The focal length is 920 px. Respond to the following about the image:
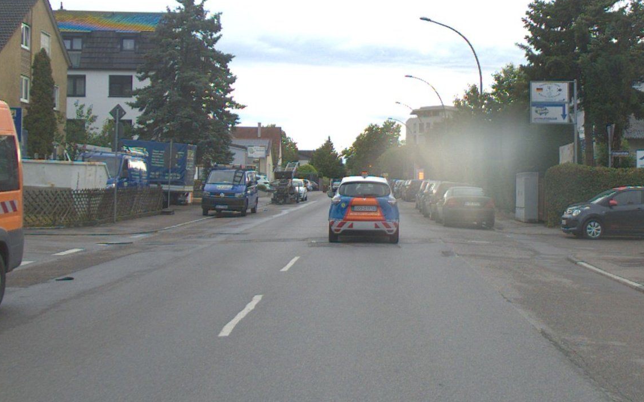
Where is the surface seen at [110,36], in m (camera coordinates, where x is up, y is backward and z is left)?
(10.53, -62.64, 14.13)

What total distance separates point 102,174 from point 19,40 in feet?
58.0

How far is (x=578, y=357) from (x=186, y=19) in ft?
151

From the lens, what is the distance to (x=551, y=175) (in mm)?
29513

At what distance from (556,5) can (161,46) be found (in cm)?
2425

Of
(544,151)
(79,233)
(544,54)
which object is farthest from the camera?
(544,54)

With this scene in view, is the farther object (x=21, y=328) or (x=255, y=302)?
(x=255, y=302)

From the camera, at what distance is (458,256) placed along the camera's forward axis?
724 inches

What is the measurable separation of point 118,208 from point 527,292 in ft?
73.0

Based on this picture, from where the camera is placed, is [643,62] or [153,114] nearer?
[643,62]

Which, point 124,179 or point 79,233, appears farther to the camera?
point 124,179

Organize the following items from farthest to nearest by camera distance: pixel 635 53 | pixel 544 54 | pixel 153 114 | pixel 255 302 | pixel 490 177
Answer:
pixel 153 114
pixel 490 177
pixel 544 54
pixel 635 53
pixel 255 302

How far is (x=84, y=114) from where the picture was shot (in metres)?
61.8

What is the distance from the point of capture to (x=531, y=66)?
38.8 m

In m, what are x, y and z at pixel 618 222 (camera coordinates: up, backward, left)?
(-0.60, -25.44, -8.41)

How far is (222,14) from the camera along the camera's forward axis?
5202 cm

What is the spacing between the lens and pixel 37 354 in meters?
8.47

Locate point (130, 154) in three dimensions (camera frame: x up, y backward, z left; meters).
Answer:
(1.85, -38.60, 7.83)

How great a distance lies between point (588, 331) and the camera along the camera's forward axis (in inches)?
370

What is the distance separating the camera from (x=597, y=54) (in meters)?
30.8

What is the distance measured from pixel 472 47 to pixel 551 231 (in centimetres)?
2402

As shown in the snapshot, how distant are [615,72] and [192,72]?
2737 centimetres

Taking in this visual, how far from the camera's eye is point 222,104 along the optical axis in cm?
5191
